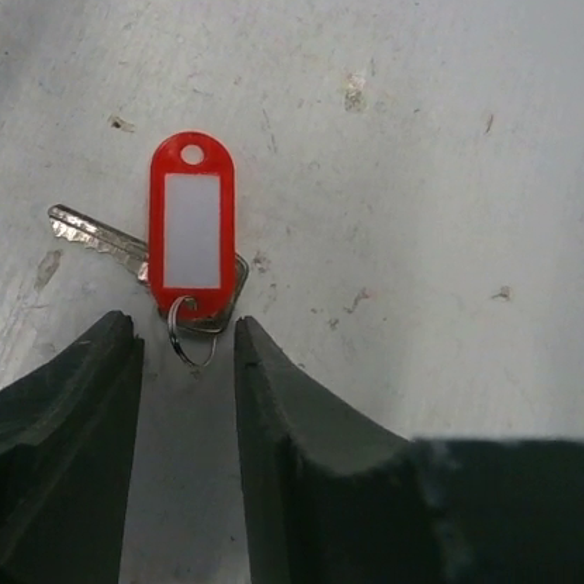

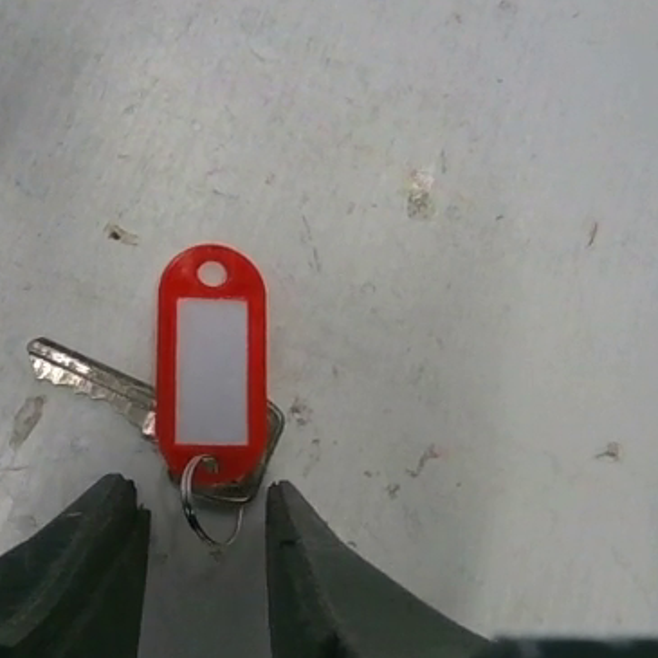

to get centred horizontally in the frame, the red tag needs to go right.
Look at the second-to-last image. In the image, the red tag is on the left.
